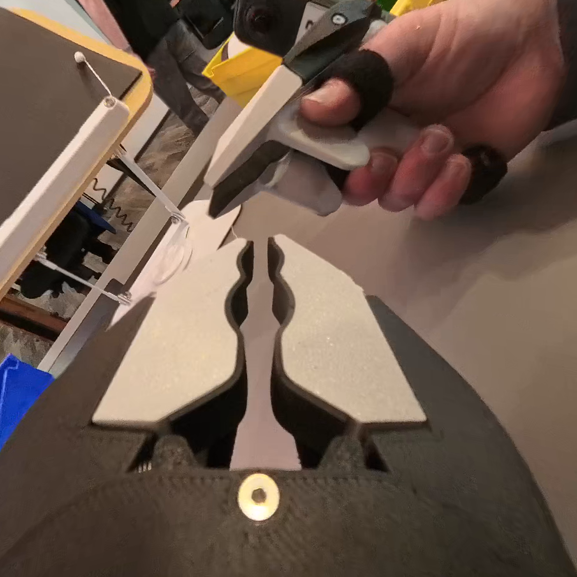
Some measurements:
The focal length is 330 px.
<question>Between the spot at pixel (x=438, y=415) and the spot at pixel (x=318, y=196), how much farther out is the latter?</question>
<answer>4.7 inches</answer>
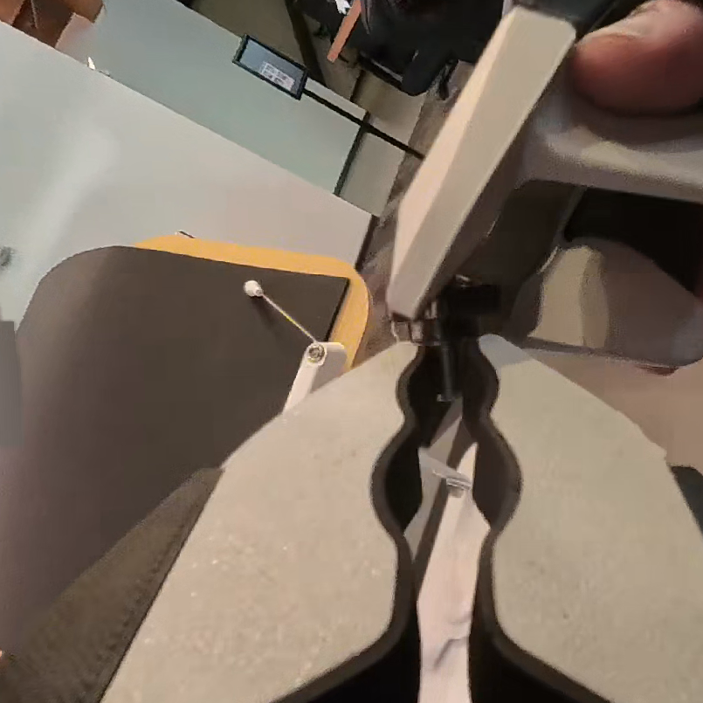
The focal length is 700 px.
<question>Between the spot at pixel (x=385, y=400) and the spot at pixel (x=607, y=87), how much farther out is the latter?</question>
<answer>0.8 inches</answer>
